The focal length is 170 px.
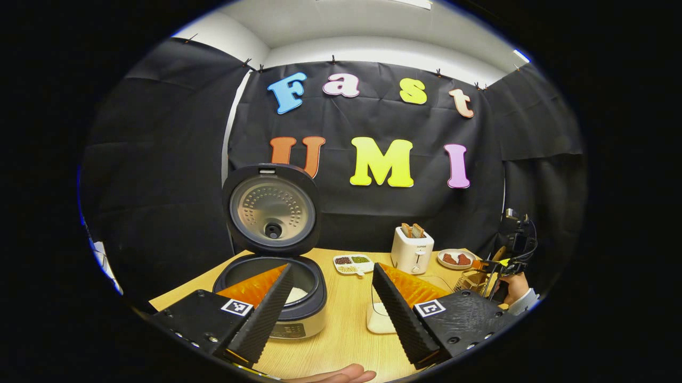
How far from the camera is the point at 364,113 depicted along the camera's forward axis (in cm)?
82.6

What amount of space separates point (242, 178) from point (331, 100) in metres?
0.80

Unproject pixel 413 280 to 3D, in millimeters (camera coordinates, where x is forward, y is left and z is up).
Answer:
(103, -55, -74)

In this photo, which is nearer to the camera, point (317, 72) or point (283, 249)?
point (283, 249)

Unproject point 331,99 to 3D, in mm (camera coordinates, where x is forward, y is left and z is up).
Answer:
(831, 46, 604)

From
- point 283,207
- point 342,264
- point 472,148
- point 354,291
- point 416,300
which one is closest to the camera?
point 416,300

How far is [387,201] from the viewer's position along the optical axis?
838 millimetres

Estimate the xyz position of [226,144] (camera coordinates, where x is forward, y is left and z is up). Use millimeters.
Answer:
(807, 674, 330)

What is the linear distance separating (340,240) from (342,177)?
1.197 ft

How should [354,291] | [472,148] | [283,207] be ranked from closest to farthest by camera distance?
[283,207], [354,291], [472,148]

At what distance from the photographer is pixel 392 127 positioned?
820 mm

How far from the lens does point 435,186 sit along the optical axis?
79.1 cm

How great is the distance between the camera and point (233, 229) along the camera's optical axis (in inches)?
13.05

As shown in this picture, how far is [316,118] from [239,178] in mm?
704

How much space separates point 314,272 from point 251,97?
1.17 metres

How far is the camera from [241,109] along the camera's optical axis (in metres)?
0.82

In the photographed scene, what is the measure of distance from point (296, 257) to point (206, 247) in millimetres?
722

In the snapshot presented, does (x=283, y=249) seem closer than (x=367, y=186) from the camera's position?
Yes

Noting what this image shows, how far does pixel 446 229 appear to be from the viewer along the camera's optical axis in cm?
76.9

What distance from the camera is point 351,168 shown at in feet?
2.78

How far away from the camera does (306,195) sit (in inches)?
13.36

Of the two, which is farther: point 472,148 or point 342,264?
point 472,148

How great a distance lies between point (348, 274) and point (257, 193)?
428 millimetres
